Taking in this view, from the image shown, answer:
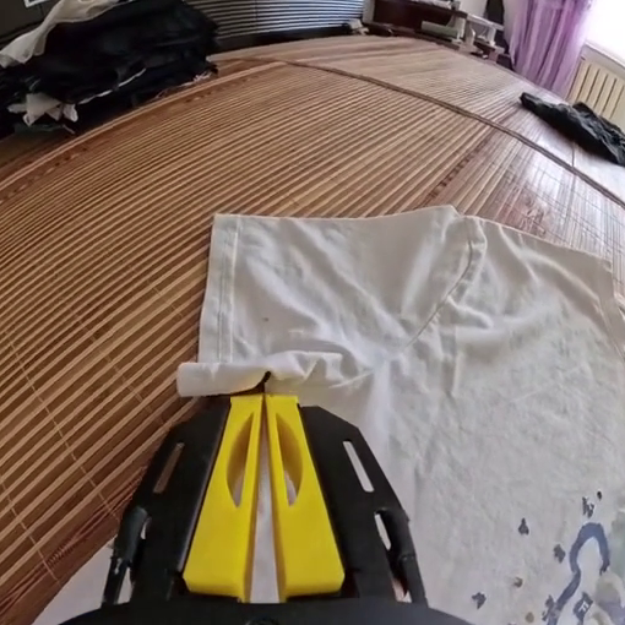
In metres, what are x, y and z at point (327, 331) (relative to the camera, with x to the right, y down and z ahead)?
(0.010, 0.012, 0.231)

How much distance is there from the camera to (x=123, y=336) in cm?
22.8

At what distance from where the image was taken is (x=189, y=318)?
0.793 ft

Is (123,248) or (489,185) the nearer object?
(123,248)

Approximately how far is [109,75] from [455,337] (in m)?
0.65

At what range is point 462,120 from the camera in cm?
53.8

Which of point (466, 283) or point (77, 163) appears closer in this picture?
point (466, 283)

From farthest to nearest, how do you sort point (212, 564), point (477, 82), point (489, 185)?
1. point (477, 82)
2. point (489, 185)
3. point (212, 564)

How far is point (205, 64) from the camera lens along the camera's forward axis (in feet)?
2.06

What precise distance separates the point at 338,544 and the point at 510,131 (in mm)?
717

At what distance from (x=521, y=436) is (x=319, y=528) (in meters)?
0.20

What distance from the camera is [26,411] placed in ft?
0.60

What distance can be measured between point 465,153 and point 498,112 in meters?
0.33

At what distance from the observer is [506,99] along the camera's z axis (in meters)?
0.72

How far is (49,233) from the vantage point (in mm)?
301

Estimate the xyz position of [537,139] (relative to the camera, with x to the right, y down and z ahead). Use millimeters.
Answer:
(440, -344, 554)

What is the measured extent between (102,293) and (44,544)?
0.20 metres

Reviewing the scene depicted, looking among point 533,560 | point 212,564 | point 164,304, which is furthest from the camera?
point 164,304

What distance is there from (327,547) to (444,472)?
0.508 feet

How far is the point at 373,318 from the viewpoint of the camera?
0.806 feet

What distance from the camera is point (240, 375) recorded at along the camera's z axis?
0.583 ft

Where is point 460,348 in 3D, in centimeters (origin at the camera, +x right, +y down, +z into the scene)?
(10.9, 2.4, 24.1)

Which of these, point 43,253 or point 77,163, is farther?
point 77,163
